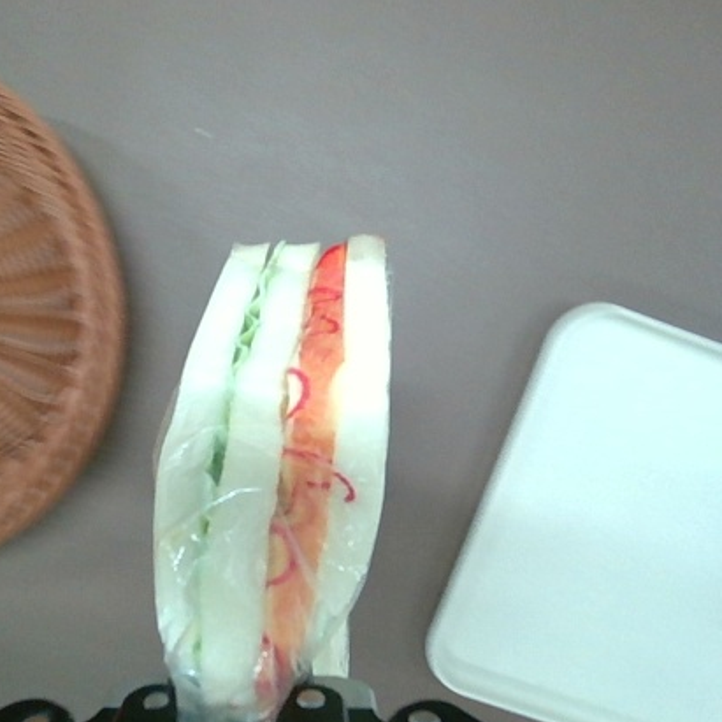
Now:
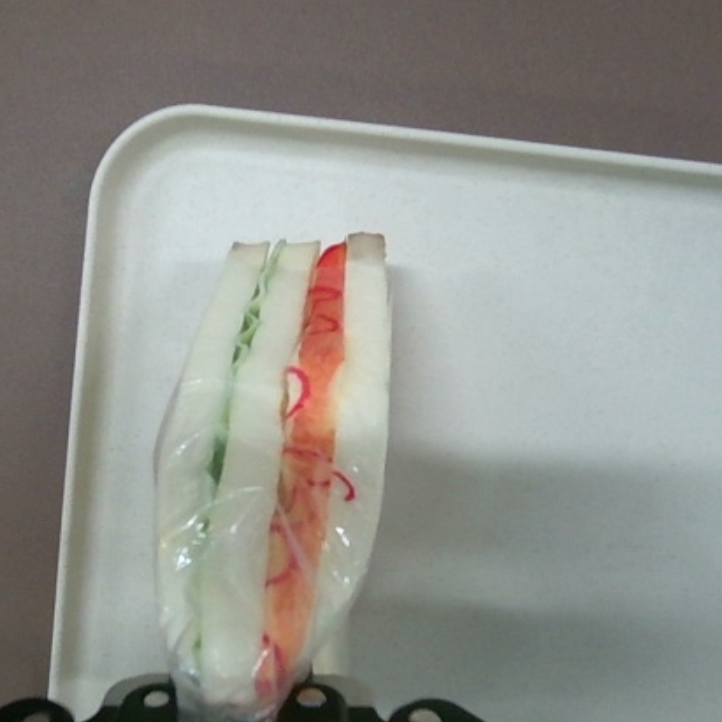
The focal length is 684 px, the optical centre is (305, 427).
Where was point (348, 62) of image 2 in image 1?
[693, 294]
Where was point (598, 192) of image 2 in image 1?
out of view
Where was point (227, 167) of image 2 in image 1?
[617, 333]
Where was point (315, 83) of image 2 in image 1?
[673, 300]
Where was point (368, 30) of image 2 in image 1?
[708, 280]
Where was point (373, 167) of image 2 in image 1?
[692, 351]
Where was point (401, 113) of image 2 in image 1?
[713, 326]
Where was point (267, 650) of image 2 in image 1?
moved
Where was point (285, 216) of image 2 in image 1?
[640, 366]
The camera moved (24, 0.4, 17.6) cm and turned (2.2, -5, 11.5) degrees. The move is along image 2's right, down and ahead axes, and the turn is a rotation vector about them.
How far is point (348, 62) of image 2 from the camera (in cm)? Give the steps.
Same point in image 1: (693, 294)
Lens distortion: small
Without the rotation = (693, 294) rotated by (-2.2, 5, -11.5) degrees = (738, 231)
Disparity in x = 738 - 348 = 390 px
Pixels from centre = 738 - 305 = 433 px
Depth = (focal length * move right - pixels from centre * move ahead) / disparity = (684 * 24 - 433 * 17.6) / 390 = (16416 - 7620.8) / 390 = 8795.2 / 390 = 22.6 cm
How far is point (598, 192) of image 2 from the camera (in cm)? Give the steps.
Same point in image 1: out of view, so can't triangulate
Estimated depth: about 22.0 cm
